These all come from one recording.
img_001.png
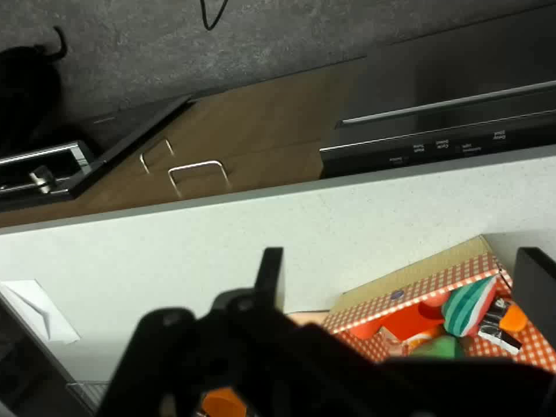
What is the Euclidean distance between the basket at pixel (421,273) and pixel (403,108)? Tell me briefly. Looks like 24.1 centimeters.
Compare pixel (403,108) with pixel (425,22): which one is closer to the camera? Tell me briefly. Pixel (403,108) is closer to the camera.
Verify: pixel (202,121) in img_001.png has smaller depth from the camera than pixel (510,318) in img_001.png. no
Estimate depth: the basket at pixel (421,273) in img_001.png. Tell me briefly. It's about 52.9 centimeters away.
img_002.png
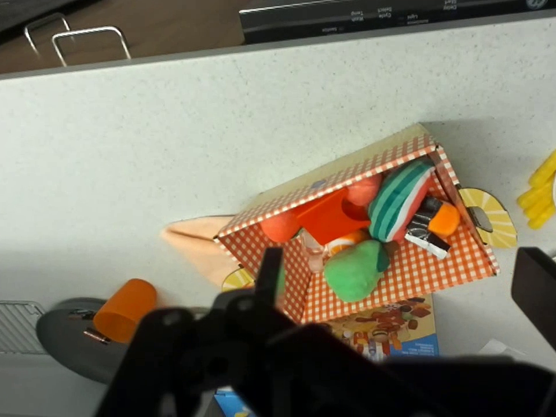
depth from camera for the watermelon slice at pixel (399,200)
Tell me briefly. The camera is 45.4 centimeters from the watermelon slice at pixel (399,200).
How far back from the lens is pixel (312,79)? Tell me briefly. Roughly 45.3 centimeters.
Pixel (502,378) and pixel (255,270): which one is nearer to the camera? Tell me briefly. Pixel (502,378) sits closer.
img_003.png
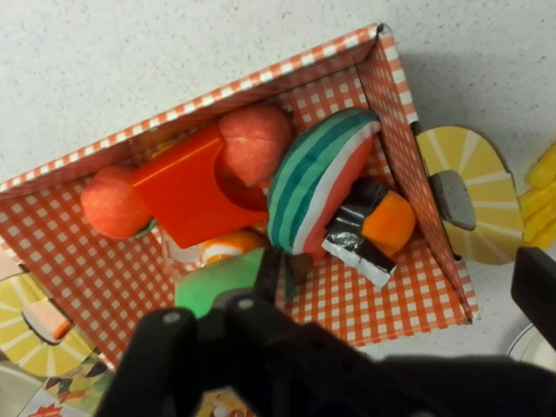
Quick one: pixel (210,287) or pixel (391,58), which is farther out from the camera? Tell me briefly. Pixel (210,287) sits farther back.
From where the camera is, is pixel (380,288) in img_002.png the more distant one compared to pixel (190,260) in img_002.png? no
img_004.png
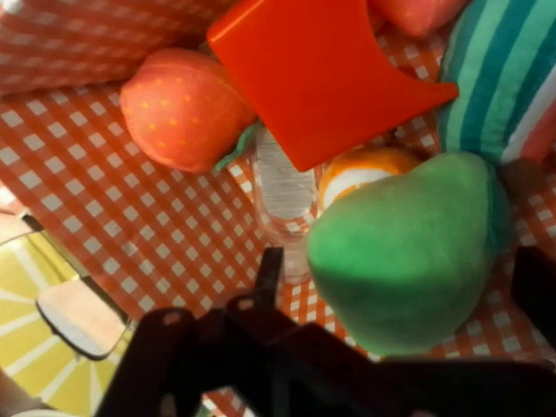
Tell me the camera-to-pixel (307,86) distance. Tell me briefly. Its depth is about 14.8 centimeters.
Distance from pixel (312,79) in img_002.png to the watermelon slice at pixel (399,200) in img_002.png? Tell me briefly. Looks like 16.0 centimeters.
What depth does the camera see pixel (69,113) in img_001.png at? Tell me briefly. Roughly 178.1 centimeters from the viewpoint.
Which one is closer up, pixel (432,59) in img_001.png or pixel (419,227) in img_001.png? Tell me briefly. Pixel (419,227) in img_001.png sits closer.
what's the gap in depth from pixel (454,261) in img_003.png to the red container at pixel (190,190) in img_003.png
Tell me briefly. Approximately 5.2 centimeters.
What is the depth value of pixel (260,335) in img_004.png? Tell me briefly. Roughly 10.3 centimeters from the viewpoint.
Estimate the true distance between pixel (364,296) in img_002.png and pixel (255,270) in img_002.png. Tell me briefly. Close to 13.4 centimeters.
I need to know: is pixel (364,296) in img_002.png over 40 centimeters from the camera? yes
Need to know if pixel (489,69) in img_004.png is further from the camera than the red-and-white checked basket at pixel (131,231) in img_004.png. no
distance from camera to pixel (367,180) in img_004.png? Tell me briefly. 17.5 centimeters from the camera.
